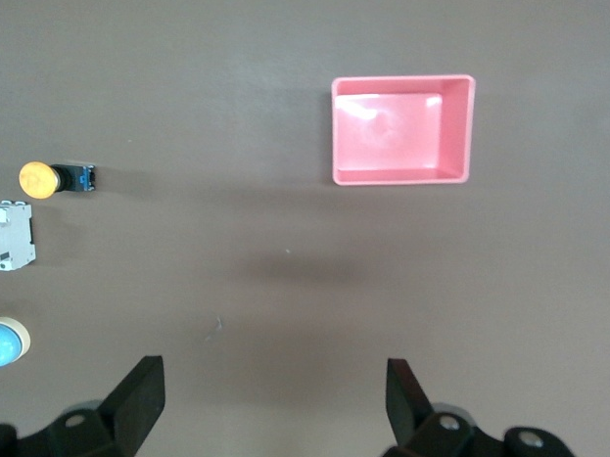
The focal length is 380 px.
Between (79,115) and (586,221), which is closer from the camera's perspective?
(79,115)

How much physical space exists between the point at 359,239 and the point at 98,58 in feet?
1.26

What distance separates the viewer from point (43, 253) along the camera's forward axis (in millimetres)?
493

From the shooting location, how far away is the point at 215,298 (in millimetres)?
510

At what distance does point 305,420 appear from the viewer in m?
0.55

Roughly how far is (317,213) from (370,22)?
9.13 inches

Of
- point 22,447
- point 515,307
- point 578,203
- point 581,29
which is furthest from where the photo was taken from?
point 515,307

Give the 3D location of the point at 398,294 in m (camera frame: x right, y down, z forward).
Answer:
(0.125, 0.089, 0.511)

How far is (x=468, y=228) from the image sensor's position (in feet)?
1.61

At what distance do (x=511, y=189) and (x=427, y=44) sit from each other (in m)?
0.21

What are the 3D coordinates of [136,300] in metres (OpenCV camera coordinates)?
(-0.228, 0.098, 0.509)

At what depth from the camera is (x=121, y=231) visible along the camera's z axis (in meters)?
0.49

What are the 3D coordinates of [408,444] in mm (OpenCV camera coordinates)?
(26, 55, 95)

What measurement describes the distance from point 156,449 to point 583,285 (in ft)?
2.15

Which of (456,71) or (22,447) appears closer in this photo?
(22,447)

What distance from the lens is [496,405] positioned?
1.806 feet

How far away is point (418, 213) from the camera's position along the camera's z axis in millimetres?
487

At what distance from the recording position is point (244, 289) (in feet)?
1.66

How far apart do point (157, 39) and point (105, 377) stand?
457 millimetres

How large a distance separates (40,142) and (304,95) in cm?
32.9

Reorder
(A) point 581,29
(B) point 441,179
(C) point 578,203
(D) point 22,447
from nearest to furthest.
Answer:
(D) point 22,447 < (B) point 441,179 < (A) point 581,29 < (C) point 578,203

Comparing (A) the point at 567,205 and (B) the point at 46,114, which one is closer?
(B) the point at 46,114

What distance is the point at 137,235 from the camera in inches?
19.25
